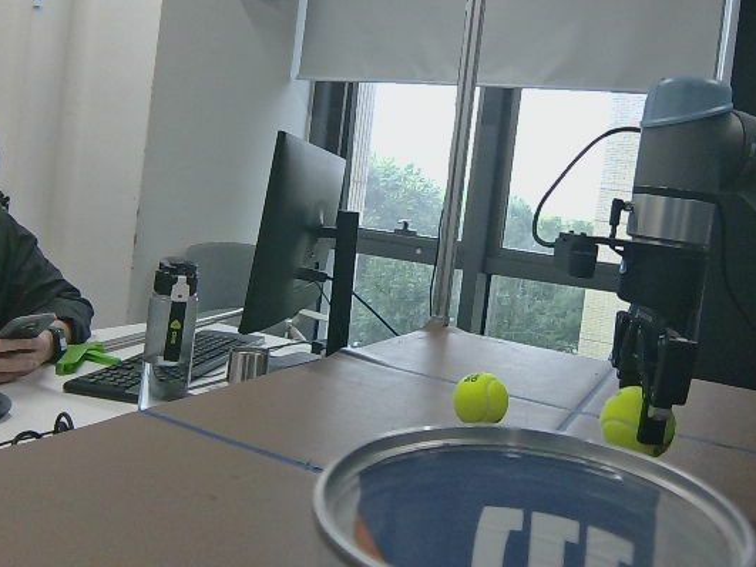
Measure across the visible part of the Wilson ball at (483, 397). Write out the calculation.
True size: about 6.4 cm
Opposite edges: (453, 397), (507, 397)
Apparent size = 507 - 453 = 54 px
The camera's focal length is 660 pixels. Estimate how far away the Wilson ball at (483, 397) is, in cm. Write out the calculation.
Distance = focal length * true size / apparent size = 660 * 6.4 / 54 = 78.2 cm
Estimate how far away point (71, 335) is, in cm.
123.0
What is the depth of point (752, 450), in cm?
84.0
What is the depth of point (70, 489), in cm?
52.4
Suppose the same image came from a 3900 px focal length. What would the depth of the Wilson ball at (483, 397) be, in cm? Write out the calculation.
Distance = focal length * true size / apparent size = 3900 * 6.4 / 54 = 462.2 cm
